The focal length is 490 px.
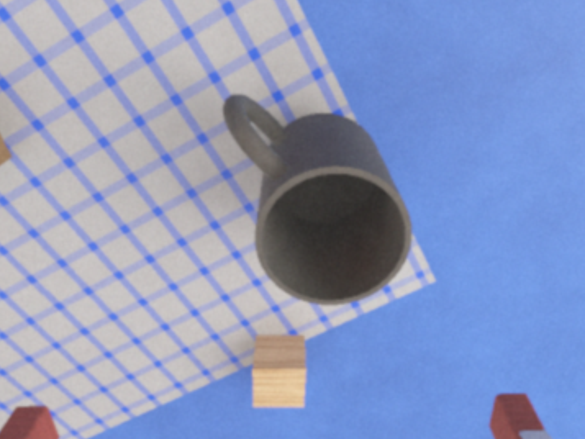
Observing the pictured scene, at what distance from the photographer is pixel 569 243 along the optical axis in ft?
1.057

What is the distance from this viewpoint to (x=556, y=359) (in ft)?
1.208

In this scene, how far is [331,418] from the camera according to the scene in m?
0.394

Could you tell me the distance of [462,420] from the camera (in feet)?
1.303
